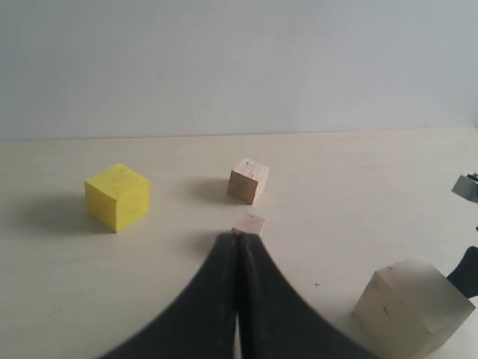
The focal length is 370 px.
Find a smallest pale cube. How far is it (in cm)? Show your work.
Location: (251, 224)
Opposite edges: (236, 222), (263, 225)
Size in the image = sqrt((263 - 236)^2 + (225 - 222)^2) = 27 px
Actual size: about 3.7 cm
Distance from the camera = focal length * actual size / size in the image = 370 * 3.7 / 27 = 50.7 cm
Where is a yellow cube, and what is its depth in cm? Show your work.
Location: (116, 192)
Opposite edges: (89, 212), (147, 180)
Size in the image = sqrt((147 - 89)^2 + (212 - 180)^2) = 66 px
Actual size: about 9.1 cm
Distance from the camera = focal length * actual size / size in the image = 370 * 9.1 / 66 = 51.0 cm
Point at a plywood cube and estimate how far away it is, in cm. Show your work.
Location: (408, 307)
Opposite edges: (372, 276), (443, 344)
Size in the image = sqrt((443 - 372)^2 + (344 - 276)^2) = 98 px
Actual size: about 11.1 cm
Distance from the camera = focal length * actual size / size in the image = 370 * 11.1 / 98 = 41.9 cm
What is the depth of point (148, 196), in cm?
53.5
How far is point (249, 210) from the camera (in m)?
0.585
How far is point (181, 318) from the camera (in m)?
0.071
